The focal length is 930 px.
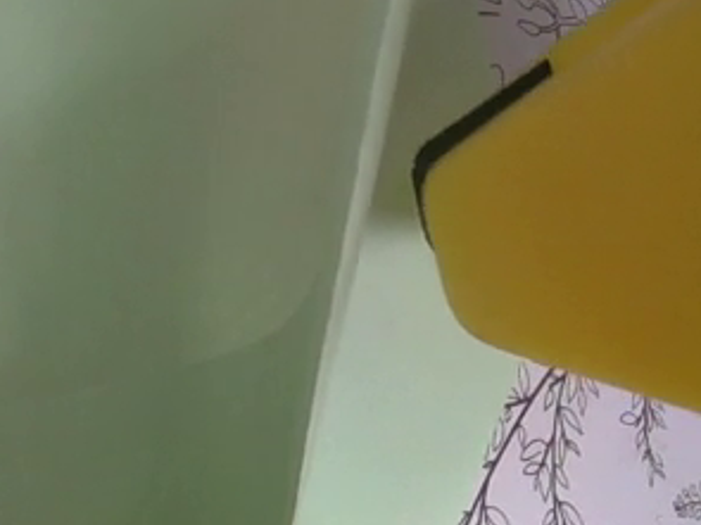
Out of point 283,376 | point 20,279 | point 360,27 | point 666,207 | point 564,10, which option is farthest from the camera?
point 564,10

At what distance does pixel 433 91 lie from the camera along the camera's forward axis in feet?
0.502

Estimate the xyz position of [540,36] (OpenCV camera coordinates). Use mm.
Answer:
(35, -42, 177)

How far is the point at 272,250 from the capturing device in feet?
0.403

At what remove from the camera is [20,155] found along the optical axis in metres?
0.102

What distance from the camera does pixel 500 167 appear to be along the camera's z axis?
0.235ft

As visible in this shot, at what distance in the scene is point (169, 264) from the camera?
0.368ft

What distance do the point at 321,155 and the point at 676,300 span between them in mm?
75

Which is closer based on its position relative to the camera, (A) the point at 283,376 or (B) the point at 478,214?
(B) the point at 478,214

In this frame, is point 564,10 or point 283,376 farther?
point 564,10

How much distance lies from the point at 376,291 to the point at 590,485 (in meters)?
0.054

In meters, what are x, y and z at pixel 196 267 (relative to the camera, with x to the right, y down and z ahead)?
(-0.019, 0.001, 0.115)

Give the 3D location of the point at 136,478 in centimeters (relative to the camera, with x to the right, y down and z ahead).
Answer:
(-2.4, 2.4, 10.2)

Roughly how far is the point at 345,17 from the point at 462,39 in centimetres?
2.7

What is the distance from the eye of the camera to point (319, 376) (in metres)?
0.124

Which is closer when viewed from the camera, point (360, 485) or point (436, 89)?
point (360, 485)

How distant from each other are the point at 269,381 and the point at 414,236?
0.037m

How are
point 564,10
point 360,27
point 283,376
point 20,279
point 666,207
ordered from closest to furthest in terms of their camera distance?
point 666,207 → point 20,279 → point 283,376 → point 360,27 → point 564,10

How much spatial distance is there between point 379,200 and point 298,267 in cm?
2.0

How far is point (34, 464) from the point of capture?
3.75 inches

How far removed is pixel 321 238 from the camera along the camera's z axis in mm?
129

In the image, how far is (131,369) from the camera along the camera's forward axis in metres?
0.105
